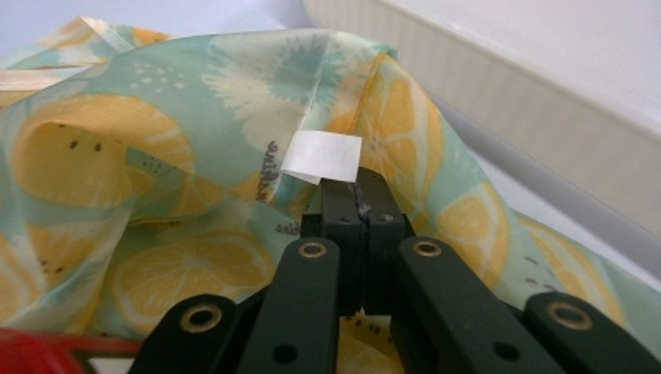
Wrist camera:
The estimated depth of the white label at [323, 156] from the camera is 9.6 cm.
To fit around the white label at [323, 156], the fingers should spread 2.0 cm.
